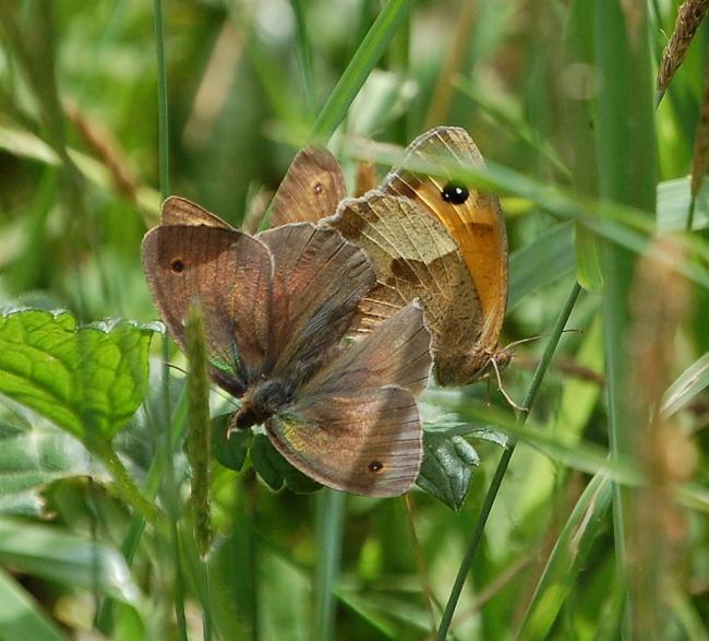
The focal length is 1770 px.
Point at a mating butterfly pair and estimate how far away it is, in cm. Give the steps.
Location: (333, 295)
Opposite edges: (182, 347), (506, 256)
Span in pixels = √((506 − 182)² + (347 − 256)²) = 337 px
Real span ≈ 3.9 cm
Depth = focal length × real span / span in pixels = 1770 × 3.9 / 337 = 20.5 cm
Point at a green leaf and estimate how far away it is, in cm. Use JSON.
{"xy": [447, 467], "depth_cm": 19.0}
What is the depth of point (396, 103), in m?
0.270
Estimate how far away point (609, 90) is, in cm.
15.5
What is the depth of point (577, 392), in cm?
24.9
